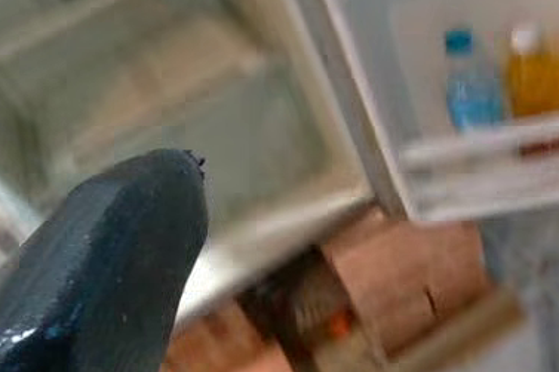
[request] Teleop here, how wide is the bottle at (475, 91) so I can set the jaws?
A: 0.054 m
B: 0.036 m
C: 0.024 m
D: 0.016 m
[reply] A: 0.054 m
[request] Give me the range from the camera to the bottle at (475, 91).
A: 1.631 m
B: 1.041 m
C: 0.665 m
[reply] C: 0.665 m
